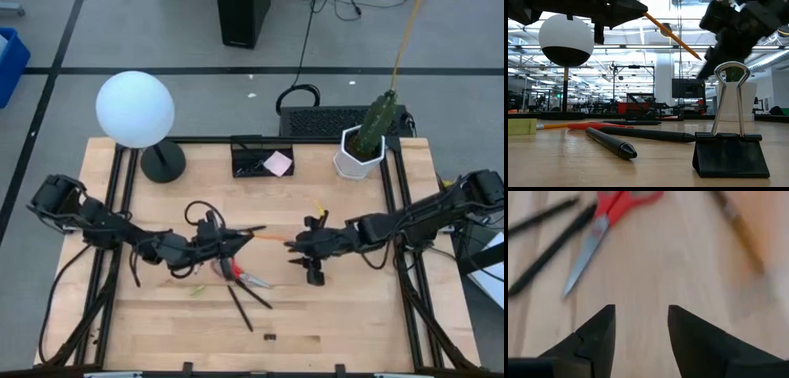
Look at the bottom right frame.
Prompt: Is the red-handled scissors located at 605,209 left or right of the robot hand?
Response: left

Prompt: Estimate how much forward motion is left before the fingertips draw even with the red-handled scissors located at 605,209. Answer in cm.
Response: 16.3

